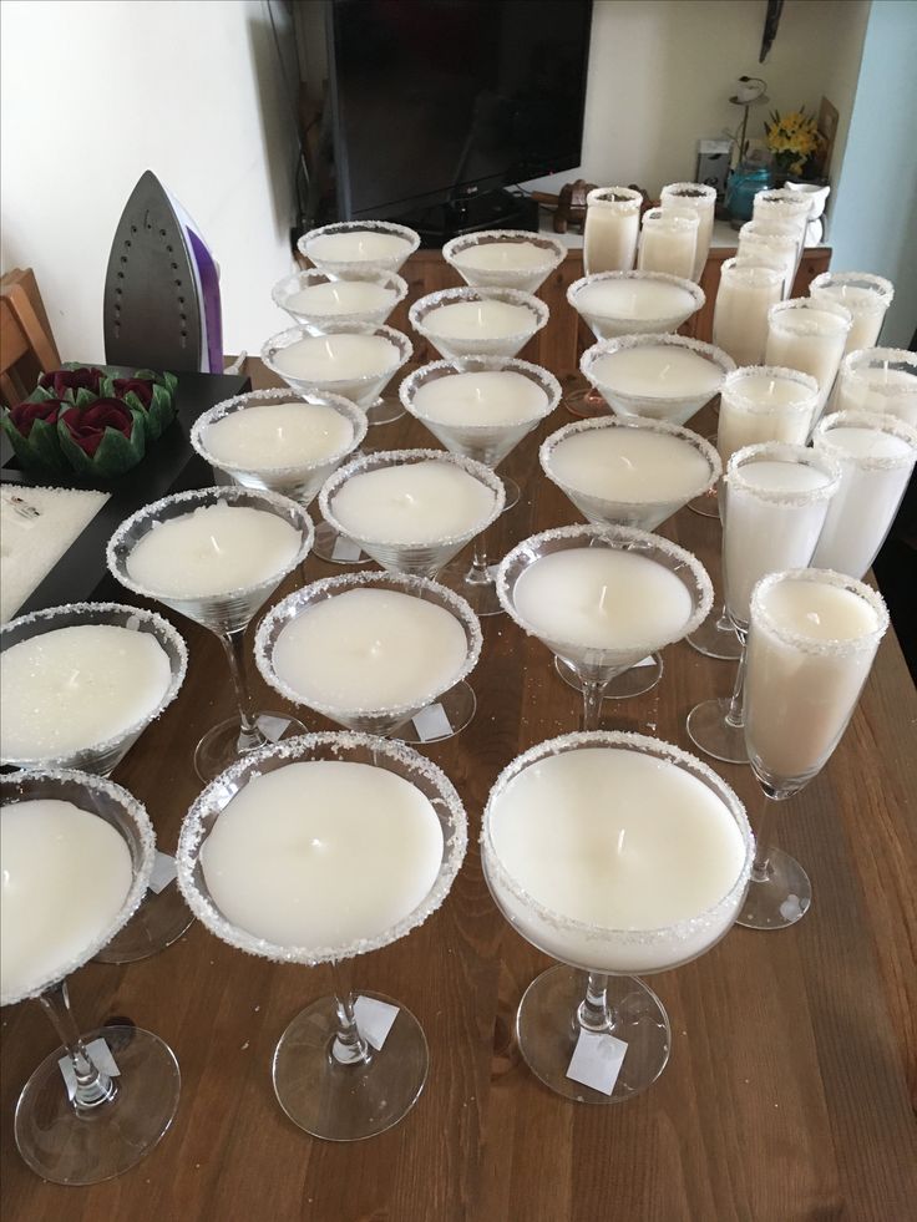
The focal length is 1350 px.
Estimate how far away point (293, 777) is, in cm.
55.0
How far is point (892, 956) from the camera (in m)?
0.591
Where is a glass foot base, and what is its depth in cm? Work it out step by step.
Pixel: (104, 1124)
Edge pixels: (28, 1162), (175, 1059)
Apparent size = √((175 − 28)² + (1162 − 1059)²) = 179 px
Physical size ≈ 7.3 cm
Distance from the camera = focal length × physical size ÷ apparent size = 1350 × 7.3 ÷ 179 = 55.1 cm
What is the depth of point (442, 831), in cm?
53.2
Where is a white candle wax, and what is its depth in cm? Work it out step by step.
Pixel: (614, 857)
Edge pixels: (490, 815), (741, 897)
Apparent size = √((741 − 490)² + (897 − 815)²) = 264 px
Physical size ≈ 10.2 cm
Distance from the camera = focal length × physical size ÷ apparent size = 1350 × 10.2 ÷ 264 = 52.2 cm
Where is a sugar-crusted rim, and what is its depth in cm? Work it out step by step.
Pixel: (298, 755)
Edge pixels: (178, 877), (460, 805)
Apparent size = √((460 − 178)² + (877 − 805)²) = 291 px
Physical size ≈ 11.3 cm
Distance from the camera = focal length × physical size ÷ apparent size = 1350 × 11.3 ÷ 291 = 52.4 cm
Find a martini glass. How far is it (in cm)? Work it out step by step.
Pixel: (350, 903)
Edge pixels: (313, 735), (350, 1139)
Apparent size = √((350 − 313)² + (1139 − 735)²) = 406 px
Physical size ≈ 16.1 cm
Distance from the camera = focal length × physical size ÷ apparent size = 1350 × 16.1 ÷ 406 = 53.5 cm
